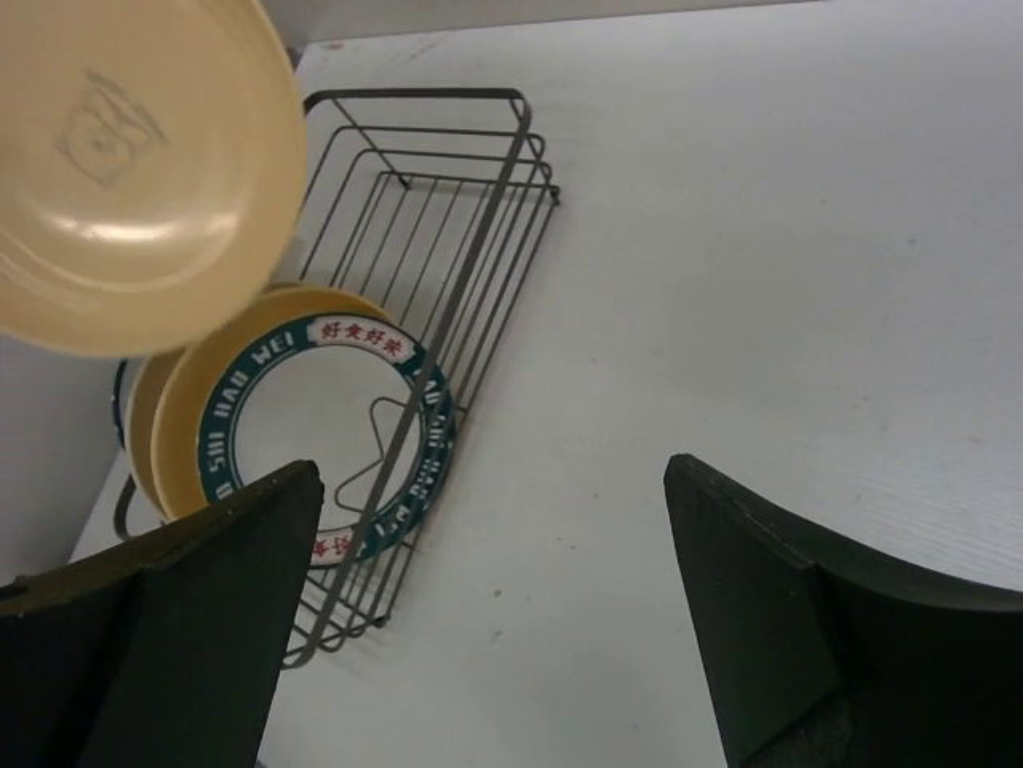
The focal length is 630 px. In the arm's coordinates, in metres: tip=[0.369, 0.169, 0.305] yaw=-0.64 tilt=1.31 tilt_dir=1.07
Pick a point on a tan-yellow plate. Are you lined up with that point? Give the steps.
Tan-yellow plate: at (154, 132)
Going straight down, the gripper lands at: (728, 582)
Error right in the image ≈ -0.179 m
Error up in the image ≈ 0.185 m
Image right, in the arm's axes = (cos(yaw), sin(yaw)) = (cos(-0.64), sin(-0.64)) = (0.802, -0.597)
Image up, in the arm's axes = (-sin(yaw), cos(yaw)) = (0.597, 0.802)
Move = error right × image right + error up × image up = -0.179 × (0.802, -0.597) + 0.185 × (0.597, 0.802) = (-0.033, 0.255) m
New position = tip + move = (0.369, 0.169) + (-0.033, 0.255) = (0.336, 0.424) m
Length of the move = √((-0.033)² + 0.255²) = 0.257 m
Lined up (within 0.02 m)? 0.257 ≥ 0.02, so no
